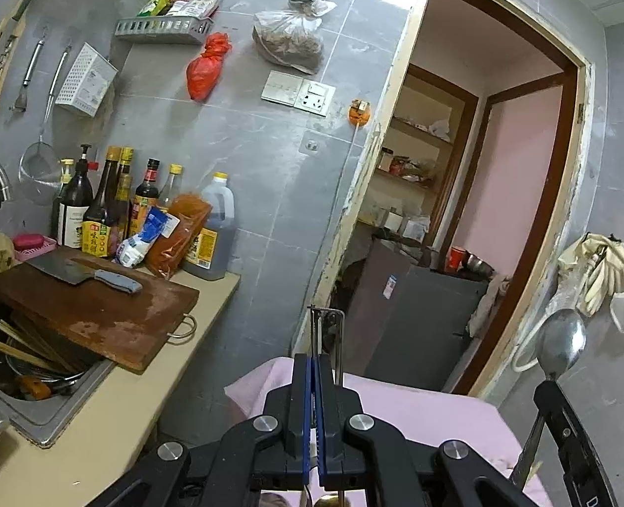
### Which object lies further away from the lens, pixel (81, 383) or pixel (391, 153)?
pixel (391, 153)

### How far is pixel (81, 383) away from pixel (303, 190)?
25.1 inches

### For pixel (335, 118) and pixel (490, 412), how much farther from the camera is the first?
8.8 inches

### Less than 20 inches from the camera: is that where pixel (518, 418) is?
no

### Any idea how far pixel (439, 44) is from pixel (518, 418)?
91.1 inches

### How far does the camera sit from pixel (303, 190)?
30.0 inches

